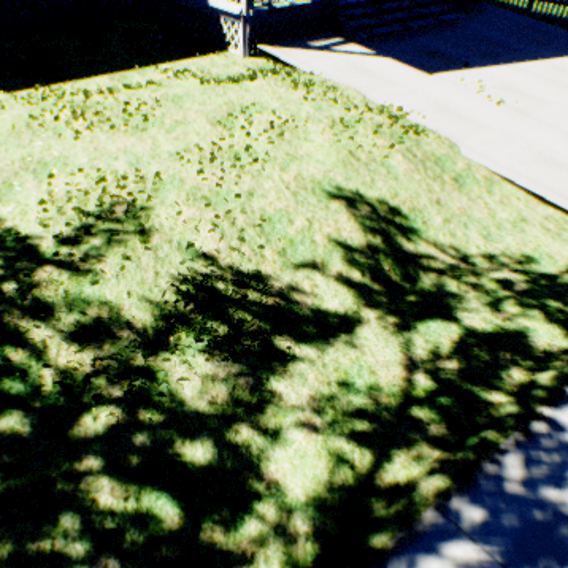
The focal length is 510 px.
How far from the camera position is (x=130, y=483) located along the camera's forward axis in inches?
177

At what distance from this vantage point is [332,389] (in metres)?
5.69

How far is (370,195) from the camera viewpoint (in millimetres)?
8223

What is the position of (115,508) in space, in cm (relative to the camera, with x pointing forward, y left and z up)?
(430, 153, -203)

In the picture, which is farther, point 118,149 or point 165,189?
point 118,149

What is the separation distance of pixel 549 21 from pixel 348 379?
20.7 m

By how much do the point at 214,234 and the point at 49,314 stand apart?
244cm

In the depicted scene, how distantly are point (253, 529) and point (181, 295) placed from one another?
2935 mm

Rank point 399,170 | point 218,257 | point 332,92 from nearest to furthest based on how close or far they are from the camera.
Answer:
point 218,257
point 399,170
point 332,92

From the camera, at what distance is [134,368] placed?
5478 millimetres

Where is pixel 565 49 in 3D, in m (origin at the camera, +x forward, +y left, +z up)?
(15.91, -7.87, 6.52)

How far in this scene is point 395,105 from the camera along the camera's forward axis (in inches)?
457

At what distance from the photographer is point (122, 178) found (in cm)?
766

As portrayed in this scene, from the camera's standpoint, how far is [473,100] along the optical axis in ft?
40.3

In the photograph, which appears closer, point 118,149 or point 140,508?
point 140,508

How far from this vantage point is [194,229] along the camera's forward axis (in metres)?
6.97

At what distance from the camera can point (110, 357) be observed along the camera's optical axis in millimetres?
5553

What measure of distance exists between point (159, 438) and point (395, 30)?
13.9m

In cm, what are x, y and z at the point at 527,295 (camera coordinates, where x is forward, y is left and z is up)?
(740, -334, -20)

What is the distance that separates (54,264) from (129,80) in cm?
722

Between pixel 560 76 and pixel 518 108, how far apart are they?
115 inches

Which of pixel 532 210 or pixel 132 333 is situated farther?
pixel 532 210

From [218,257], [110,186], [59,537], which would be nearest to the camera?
[59,537]
